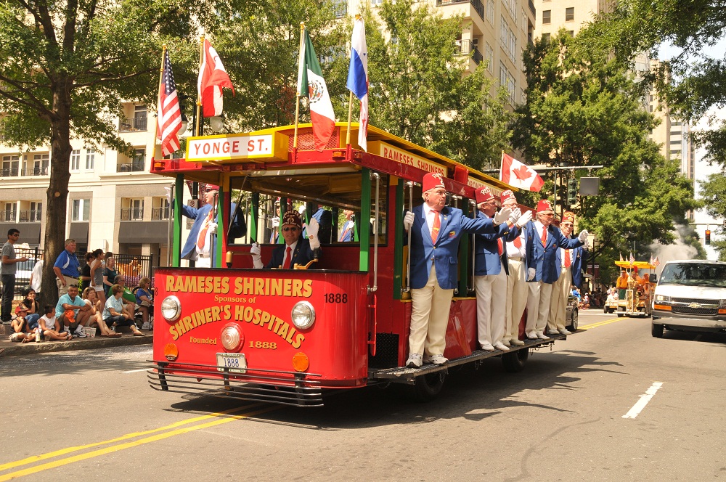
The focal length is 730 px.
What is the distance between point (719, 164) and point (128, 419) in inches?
1120

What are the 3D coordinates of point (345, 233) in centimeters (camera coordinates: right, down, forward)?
(-20, -9, 841)

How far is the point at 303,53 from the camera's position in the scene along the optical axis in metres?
7.73

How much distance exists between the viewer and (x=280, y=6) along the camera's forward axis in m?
23.9

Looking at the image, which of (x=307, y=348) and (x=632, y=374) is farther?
(x=632, y=374)

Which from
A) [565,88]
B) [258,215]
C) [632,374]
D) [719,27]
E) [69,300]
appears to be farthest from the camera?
[565,88]

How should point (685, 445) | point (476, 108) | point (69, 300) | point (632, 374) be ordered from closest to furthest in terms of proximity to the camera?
point (685, 445) → point (632, 374) → point (69, 300) → point (476, 108)

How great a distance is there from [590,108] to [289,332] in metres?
38.0

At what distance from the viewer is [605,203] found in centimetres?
4178

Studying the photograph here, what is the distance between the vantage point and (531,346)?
11.0m

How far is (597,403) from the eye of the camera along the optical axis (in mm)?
8648

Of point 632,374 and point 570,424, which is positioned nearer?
point 570,424

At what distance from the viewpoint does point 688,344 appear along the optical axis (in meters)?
17.6

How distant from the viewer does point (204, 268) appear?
288 inches

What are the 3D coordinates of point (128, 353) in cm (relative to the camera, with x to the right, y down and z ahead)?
(-422, 201, 1313)

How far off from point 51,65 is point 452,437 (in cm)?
1178

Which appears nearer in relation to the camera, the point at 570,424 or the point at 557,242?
the point at 570,424

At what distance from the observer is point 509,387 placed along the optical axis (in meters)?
9.80

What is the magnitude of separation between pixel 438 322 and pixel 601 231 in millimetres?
35365

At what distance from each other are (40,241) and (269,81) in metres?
34.9

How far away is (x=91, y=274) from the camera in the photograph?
15992mm

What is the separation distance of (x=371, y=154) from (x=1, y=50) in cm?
1039

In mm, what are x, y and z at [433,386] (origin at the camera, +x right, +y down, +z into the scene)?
(794, 1650, 8289)
